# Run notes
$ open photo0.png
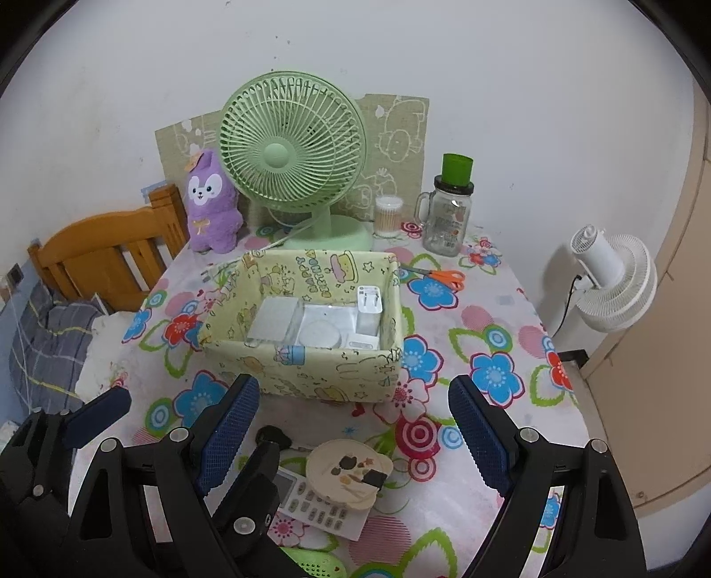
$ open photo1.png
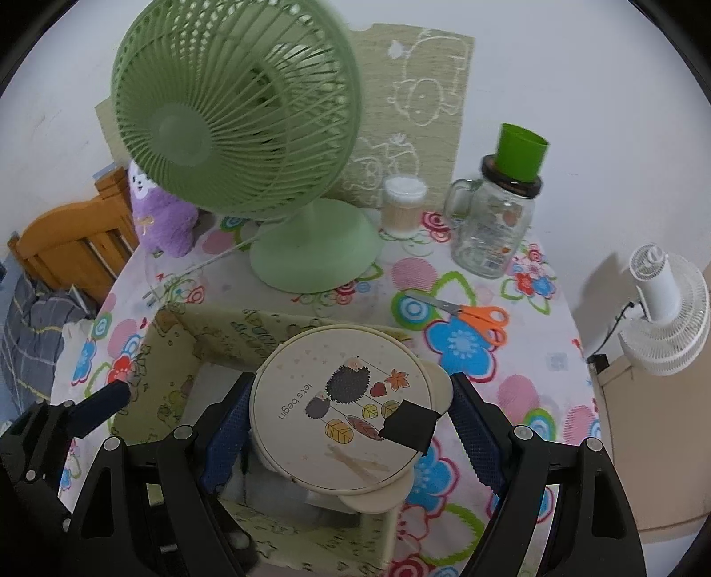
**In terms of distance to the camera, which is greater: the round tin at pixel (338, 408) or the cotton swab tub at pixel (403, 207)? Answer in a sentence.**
The cotton swab tub is the more distant one.

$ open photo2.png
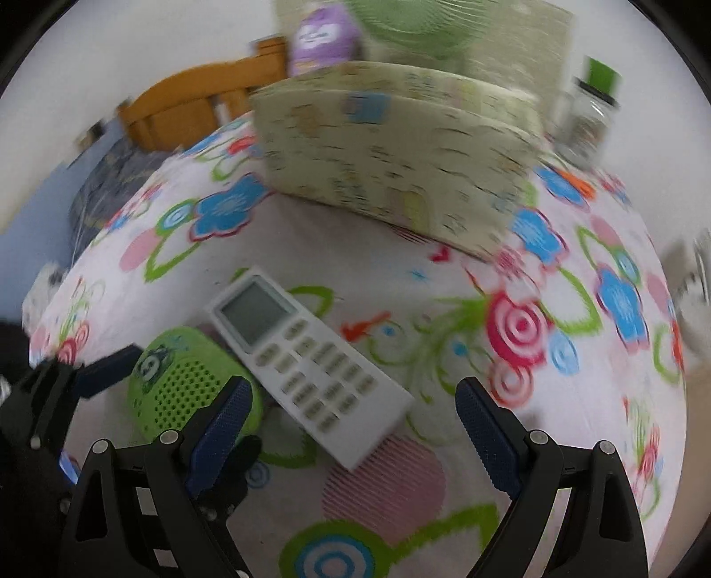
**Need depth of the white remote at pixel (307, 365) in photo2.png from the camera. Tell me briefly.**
Close to 4.9 inches.

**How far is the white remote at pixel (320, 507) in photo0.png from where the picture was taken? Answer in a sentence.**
I'd estimate 7.7 inches.

